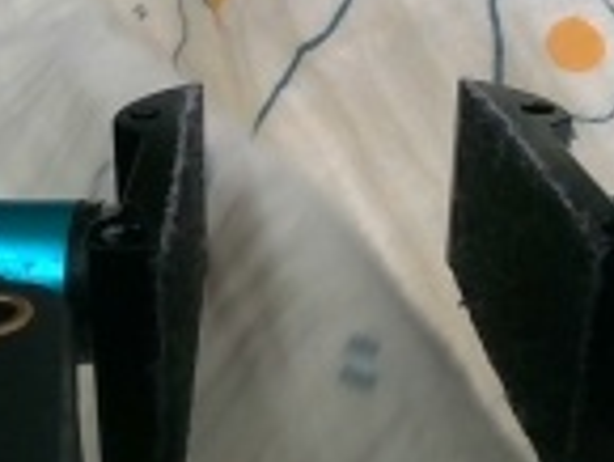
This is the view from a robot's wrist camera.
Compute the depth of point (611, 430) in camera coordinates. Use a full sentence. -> Seen from the camera, point (611, 430) lies at a depth of 83 millimetres.
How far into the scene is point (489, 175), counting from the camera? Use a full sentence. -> The camera is separated from point (489, 175) by 100 millimetres.
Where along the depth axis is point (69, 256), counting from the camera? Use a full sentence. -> The distance from the camera to point (69, 256) is 80 millimetres.
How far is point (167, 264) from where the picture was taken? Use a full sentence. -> In this image, the depth of point (167, 264) is roughly 81 millimetres.
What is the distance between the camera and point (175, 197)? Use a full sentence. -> Point (175, 197) has a depth from the camera of 88 millimetres.
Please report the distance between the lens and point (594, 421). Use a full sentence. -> In this image, the depth of point (594, 421) is roughly 82 millimetres.
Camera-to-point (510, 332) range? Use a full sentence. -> The range from the camera to point (510, 332) is 95 millimetres.
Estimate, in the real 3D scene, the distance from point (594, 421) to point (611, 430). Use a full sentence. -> From point (594, 421) to point (611, 430) it is 2 millimetres.
